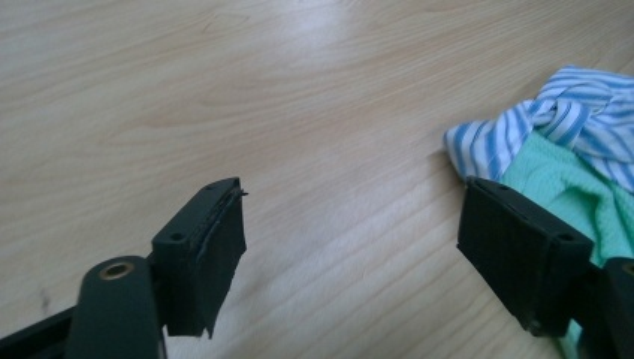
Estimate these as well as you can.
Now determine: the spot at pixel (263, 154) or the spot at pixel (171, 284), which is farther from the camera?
The spot at pixel (263, 154) is the more distant one.
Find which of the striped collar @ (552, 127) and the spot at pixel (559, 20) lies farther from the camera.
I'd go with the spot at pixel (559, 20).
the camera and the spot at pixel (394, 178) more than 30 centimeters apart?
No.
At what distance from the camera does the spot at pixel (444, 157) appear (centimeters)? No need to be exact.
Close to 17 centimeters.
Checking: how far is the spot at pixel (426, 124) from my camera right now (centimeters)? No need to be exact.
The camera is 18 centimeters from the spot at pixel (426, 124).
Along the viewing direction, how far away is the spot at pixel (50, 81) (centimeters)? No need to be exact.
The spot at pixel (50, 81) sits about 18 centimeters away.
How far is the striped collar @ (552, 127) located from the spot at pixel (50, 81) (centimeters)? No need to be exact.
I'd say 27 centimeters.
